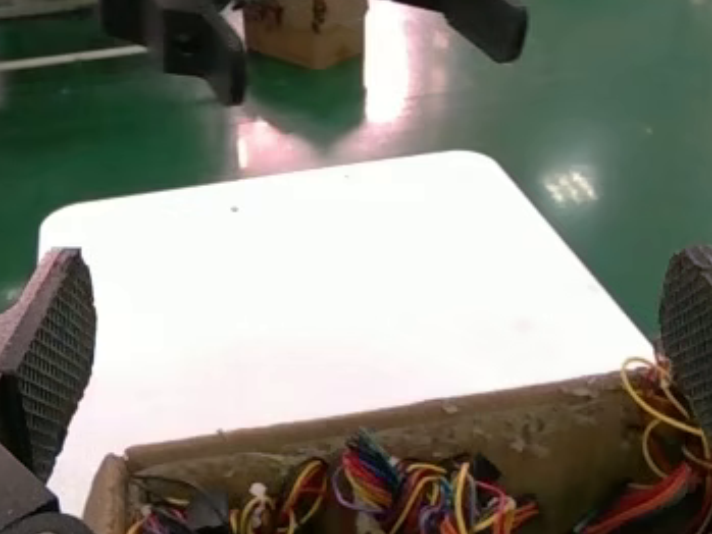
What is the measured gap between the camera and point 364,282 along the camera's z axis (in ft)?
3.067

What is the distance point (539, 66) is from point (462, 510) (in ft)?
9.301

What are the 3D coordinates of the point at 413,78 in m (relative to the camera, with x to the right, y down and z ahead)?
(0.186, -0.630, 2.953)

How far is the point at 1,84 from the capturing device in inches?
117.55

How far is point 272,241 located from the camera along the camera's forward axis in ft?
3.263

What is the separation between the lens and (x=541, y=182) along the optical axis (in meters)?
2.392

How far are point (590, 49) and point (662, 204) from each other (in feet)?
3.263

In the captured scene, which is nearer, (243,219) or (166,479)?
(166,479)

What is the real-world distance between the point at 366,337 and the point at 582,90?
7.192ft

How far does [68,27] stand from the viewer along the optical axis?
340.2 centimetres

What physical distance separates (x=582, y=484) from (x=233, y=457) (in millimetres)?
173

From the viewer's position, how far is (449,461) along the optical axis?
42.4cm

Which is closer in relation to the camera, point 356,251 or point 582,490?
point 582,490

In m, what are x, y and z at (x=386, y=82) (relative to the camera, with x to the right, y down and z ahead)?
(0.097, -0.610, 2.919)

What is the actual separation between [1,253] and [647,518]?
6.662ft

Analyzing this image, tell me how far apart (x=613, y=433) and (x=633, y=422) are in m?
0.011

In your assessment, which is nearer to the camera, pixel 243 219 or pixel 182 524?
pixel 182 524

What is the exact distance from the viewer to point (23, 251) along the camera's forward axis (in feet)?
7.109

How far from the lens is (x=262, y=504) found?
0.372 metres

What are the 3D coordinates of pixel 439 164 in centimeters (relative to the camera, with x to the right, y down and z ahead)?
(10.4, -13.1, 113.0)

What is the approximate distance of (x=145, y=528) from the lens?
36.5cm
